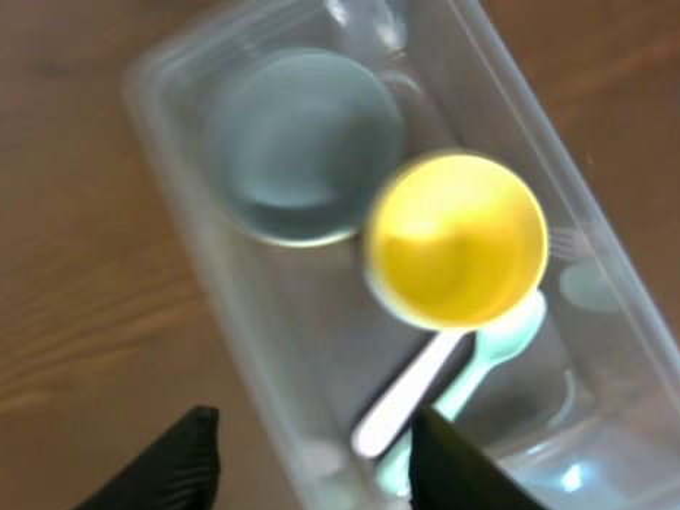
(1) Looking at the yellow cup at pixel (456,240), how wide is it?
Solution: 84 mm
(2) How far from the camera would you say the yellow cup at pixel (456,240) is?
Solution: 257 mm
